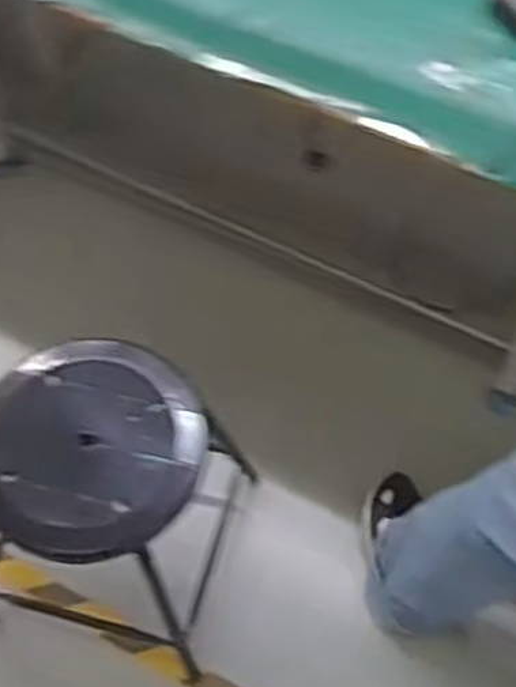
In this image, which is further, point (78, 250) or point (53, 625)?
point (78, 250)

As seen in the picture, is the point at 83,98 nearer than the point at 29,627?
No

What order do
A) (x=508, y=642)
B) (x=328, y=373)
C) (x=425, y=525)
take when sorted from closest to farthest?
(x=425, y=525)
(x=508, y=642)
(x=328, y=373)

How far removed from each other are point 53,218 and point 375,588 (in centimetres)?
120.7

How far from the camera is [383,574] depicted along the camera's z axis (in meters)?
1.48

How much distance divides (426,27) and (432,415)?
1497mm

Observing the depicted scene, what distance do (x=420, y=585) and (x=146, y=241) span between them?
1.30m

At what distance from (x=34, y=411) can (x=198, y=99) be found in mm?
1131

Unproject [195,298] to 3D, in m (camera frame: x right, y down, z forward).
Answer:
(-0.169, -0.120, 2.562)

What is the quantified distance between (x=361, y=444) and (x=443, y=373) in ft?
1.08

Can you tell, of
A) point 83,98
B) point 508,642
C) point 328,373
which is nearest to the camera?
point 508,642

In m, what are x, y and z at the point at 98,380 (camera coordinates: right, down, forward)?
(-0.212, 0.050, 1.257)

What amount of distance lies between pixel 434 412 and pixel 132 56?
3.995 feet

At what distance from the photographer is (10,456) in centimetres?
120.2

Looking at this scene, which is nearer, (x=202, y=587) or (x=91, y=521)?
(x=91, y=521)

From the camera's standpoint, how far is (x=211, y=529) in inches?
57.67

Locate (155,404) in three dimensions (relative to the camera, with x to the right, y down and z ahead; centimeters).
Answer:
(-13.3, 8.0, 122.8)

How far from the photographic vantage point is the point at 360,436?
2692 millimetres

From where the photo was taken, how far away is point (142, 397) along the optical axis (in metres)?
1.23

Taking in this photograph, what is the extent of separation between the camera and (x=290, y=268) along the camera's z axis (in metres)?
2.51

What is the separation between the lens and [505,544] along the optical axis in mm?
1150

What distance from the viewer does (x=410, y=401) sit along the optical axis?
259.0 cm

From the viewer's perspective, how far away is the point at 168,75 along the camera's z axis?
2.10m
